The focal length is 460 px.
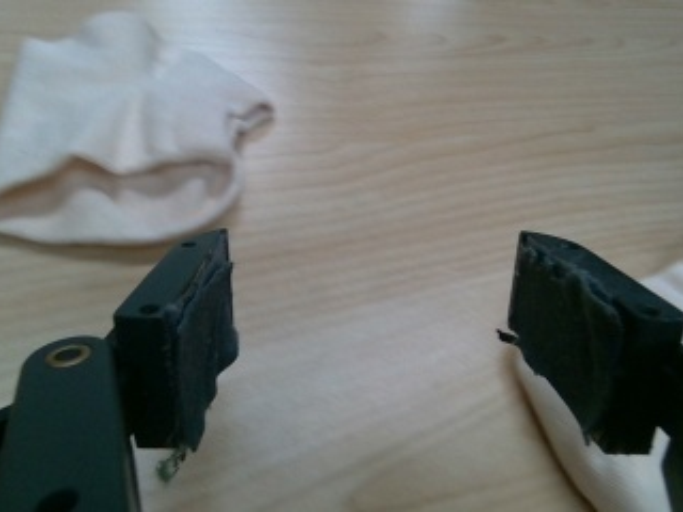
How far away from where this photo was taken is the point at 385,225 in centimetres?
17.8

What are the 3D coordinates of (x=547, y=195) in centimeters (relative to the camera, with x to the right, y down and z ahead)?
(9.4, -2.8, 21.4)

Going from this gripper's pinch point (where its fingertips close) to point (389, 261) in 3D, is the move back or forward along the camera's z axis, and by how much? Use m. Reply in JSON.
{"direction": "forward", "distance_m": 0.055}

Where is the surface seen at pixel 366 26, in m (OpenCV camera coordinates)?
(0.014, -0.137, 0.276)

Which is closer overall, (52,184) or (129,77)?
(52,184)

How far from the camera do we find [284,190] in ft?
0.580

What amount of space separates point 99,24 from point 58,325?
0.409 ft

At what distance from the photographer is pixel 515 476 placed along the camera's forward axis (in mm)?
130

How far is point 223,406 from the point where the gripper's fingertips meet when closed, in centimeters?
5.5

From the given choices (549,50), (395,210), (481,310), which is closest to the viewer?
(481,310)

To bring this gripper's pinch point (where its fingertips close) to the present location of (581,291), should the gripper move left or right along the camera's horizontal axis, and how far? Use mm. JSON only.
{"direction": "right", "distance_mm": 35}

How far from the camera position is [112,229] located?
0.140 metres

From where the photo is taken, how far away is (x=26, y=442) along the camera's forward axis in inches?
1.99

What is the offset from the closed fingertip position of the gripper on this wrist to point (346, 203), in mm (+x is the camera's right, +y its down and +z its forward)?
(-4, -22, 68)

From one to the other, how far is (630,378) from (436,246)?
4.27 inches

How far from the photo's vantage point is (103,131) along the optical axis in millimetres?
147

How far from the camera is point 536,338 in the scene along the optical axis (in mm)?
96

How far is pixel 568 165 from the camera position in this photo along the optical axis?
23.4cm

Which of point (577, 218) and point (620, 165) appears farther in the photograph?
point (620, 165)

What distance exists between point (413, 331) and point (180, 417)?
94 millimetres

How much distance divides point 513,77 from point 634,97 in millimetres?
90

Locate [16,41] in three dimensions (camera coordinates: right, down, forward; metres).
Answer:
(-0.140, -0.092, 0.193)

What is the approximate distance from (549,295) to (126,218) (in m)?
0.122

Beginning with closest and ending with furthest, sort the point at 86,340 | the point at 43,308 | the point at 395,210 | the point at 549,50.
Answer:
the point at 86,340
the point at 43,308
the point at 395,210
the point at 549,50

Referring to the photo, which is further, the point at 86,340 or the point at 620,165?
the point at 620,165

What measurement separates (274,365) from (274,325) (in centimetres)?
1.3

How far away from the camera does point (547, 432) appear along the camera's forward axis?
0.139 metres
